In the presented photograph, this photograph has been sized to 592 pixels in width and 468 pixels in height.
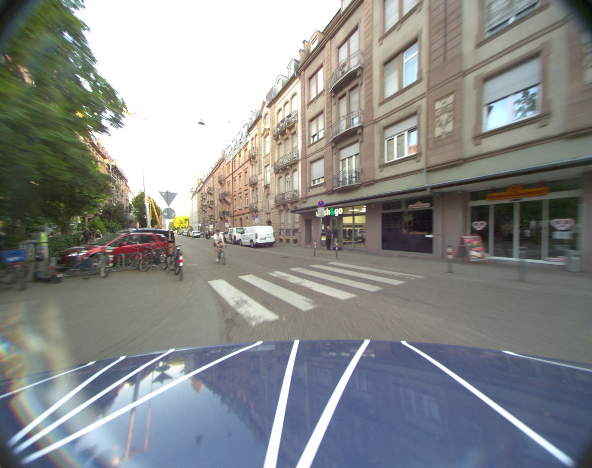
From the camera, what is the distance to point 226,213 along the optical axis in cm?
4111

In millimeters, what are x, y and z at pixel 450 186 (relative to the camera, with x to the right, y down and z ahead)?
(5716, -1847, 7776)

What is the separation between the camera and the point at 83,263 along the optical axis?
21.9ft

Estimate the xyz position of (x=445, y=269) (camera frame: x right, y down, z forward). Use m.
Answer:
(5.50, 1.22, 7.72)

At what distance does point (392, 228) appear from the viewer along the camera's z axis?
1118 centimetres

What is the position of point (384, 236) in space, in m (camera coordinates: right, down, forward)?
(4.88, 0.03, 11.55)

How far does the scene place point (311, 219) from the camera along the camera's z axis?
1736 cm

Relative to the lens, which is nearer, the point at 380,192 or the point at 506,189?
the point at 506,189

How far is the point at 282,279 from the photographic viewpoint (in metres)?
7.16

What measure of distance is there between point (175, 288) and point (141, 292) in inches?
32.3

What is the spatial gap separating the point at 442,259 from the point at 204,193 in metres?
60.8

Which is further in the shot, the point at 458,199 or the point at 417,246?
the point at 417,246

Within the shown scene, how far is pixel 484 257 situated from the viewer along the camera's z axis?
8.46m

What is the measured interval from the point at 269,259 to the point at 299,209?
826 cm

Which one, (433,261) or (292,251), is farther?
(292,251)

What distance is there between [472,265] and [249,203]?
26476 millimetres

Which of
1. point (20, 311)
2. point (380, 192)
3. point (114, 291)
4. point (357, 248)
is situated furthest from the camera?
point (357, 248)

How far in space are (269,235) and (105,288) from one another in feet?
42.0

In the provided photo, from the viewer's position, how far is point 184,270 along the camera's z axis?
943cm

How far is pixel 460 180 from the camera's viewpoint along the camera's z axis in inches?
340

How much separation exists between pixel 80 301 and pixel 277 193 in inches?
745

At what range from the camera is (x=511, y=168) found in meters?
7.35

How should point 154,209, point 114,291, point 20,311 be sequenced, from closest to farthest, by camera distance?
point 20,311 → point 114,291 → point 154,209
